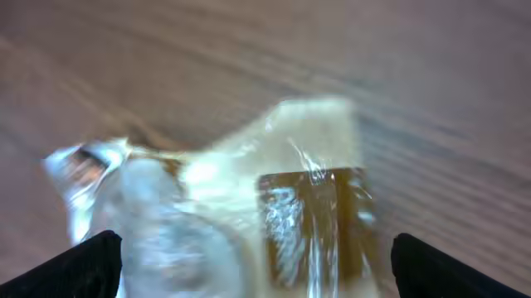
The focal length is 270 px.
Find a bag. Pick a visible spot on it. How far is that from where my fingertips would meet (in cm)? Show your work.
Where the fingertips would meet: pixel (262, 246), depth ≈ 9.5 cm
Bag: pixel (250, 208), depth ≈ 20.9 cm
Ahead = object depth - fingertip depth = 20.9 - 9.5 = 11.4 cm
Right of the fingertips ≈ -1.0 cm
Down from the fingertips ≈ 1.2 cm
Distance = √(ahead² + right² + down²) = √(11.4² + (-1.0)² + 1.2²) = 11.5 cm
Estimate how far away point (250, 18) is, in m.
0.215
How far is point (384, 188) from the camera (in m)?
0.195
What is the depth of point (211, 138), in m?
0.216
